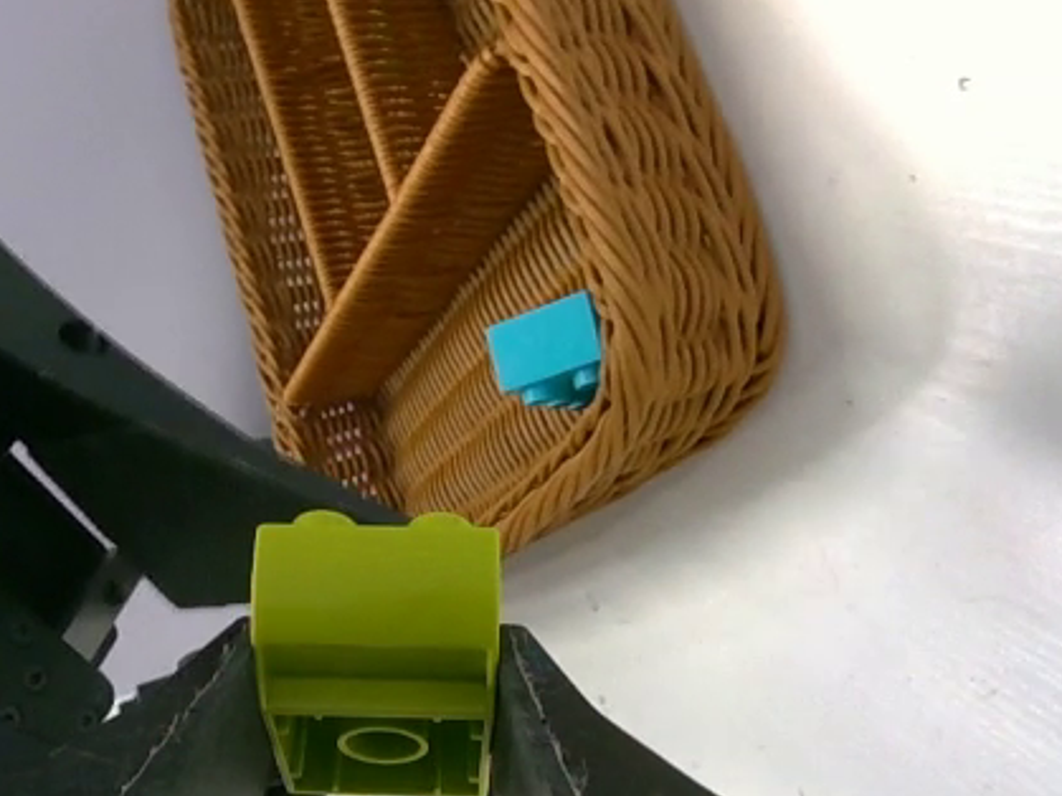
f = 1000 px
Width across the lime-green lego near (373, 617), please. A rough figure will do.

0.03m.

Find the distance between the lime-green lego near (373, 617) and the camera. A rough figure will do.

0.12m.

